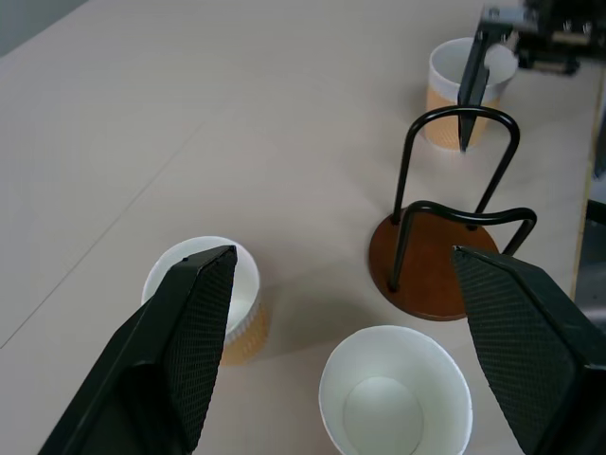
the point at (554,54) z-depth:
22.7 centimeters
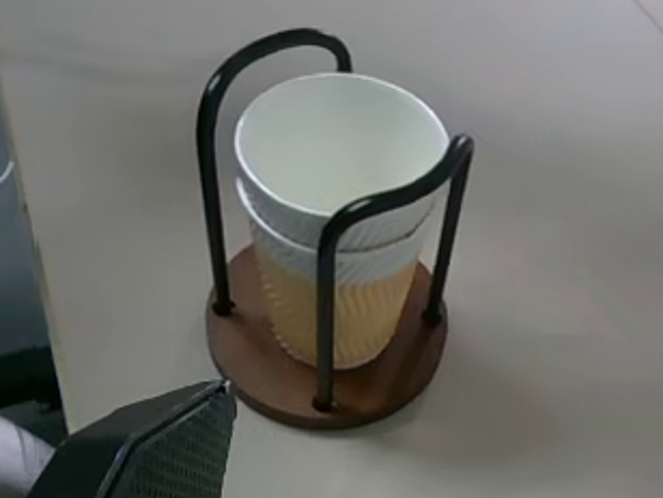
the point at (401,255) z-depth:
29.2 centimeters
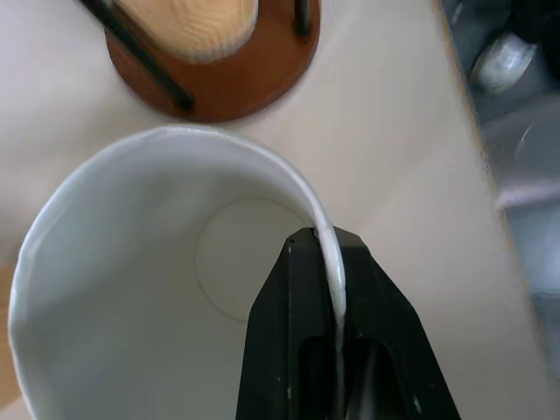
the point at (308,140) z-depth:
17.2 centimeters
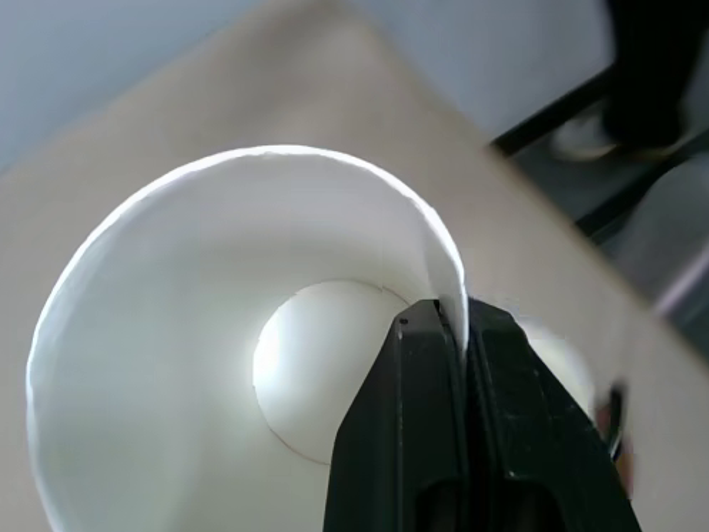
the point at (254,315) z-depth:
13.9 centimeters
